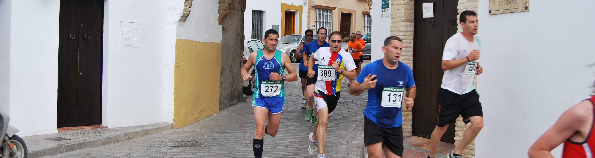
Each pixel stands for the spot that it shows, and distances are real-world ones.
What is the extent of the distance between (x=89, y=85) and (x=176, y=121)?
1.49 meters

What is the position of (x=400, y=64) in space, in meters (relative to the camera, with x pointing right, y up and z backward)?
(0.95, 0.14, -4.64)

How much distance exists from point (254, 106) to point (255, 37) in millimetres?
21934

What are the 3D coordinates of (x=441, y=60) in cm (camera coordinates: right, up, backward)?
(204, 26, -716)

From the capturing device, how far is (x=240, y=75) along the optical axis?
12.2 meters

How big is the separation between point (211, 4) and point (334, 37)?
366cm

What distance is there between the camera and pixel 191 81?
878cm

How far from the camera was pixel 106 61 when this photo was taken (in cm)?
760

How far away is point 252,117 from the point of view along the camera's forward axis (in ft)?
31.9

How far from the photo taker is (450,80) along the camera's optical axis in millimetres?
5406

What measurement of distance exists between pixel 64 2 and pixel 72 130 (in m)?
1.85

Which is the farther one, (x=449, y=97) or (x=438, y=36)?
(x=438, y=36)

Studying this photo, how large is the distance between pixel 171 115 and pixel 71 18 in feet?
7.09

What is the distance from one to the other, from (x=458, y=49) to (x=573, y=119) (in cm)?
311

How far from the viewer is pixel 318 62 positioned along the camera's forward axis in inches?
266

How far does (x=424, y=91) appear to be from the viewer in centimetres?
748

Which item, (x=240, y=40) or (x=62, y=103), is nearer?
(x=62, y=103)

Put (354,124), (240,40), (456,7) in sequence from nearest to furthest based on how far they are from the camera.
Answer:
(456,7), (354,124), (240,40)

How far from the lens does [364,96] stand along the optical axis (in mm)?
13508

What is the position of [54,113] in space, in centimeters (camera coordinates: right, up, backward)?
(-337, -48, -702)

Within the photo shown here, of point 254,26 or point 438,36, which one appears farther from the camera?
point 254,26

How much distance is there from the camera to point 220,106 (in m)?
10.8

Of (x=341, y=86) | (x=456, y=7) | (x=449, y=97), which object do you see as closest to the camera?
(x=449, y=97)
